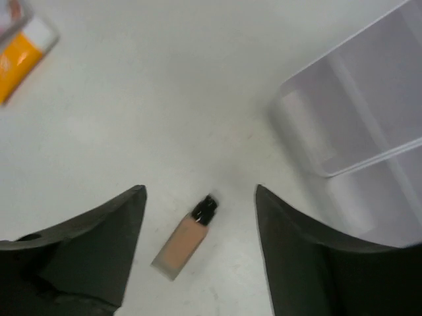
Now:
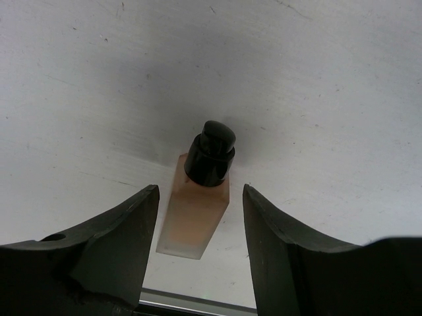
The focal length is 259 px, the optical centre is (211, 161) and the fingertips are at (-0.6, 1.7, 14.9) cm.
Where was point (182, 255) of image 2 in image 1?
[163, 273]
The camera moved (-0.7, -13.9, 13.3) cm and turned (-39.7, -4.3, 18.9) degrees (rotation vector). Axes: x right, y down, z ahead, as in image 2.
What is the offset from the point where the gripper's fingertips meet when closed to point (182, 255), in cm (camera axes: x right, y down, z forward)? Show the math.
In image 1: (163, 273)
Lens distortion: small
Without the rotation = (163, 273) rotated by (39.7, 4.3, -18.9) degrees = (192, 94)
Parallax in y = 94 - 255 = -161 px
Pixels from centre = 94 - 161 = -67 px
Depth = (focal length · move down - pixels from centre · move ahead) / parallax = (259 · (-13.9) - (-67) · 13.3) / (-161) = (-3600.1 - (-891.1)) / (-161) = -2709 / (-161) = 16.8 cm
Right of the camera = (x - centre x) · depth / focal length = (182 - 211) · 16.8 / 259 = -1.9 cm
Down from the camera = (y - centre y) · depth / focal length = (255 - 161) · 16.8 / 259 = 6.1 cm
Offset = (right, down, depth) - fingertips = (-1.9, 6.1, 16.8) - (-0.6, 1.7, 14.9) = (-1.3, 4.4, 1.9) cm
Would the fingertips close on that exact spot? no
